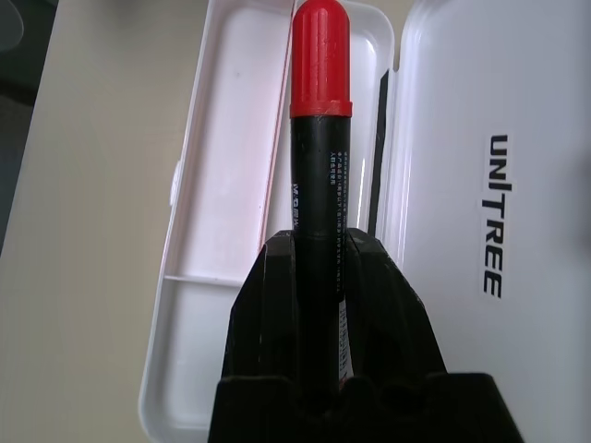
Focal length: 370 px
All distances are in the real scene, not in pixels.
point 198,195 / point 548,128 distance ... 12.7cm
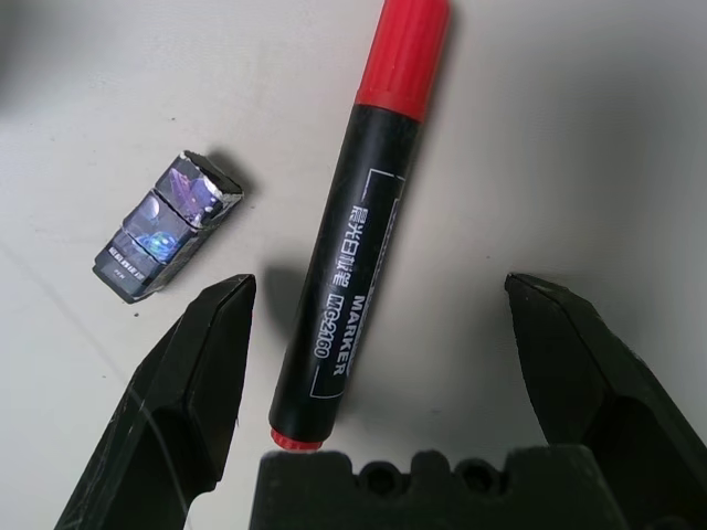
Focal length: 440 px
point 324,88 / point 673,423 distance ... 10.6cm
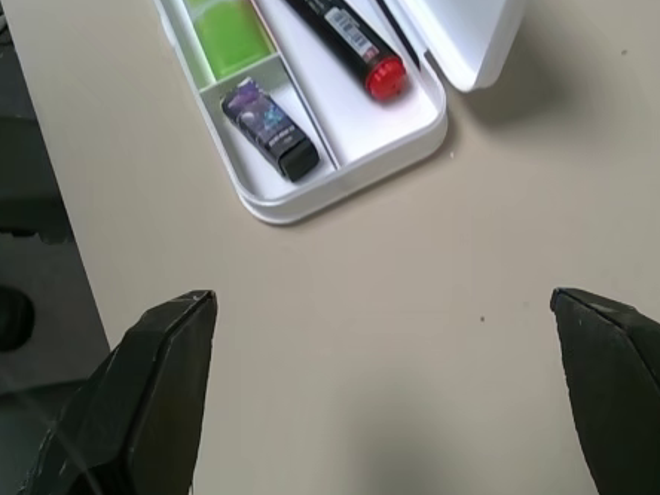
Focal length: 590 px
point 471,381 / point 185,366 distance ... 11.9cm
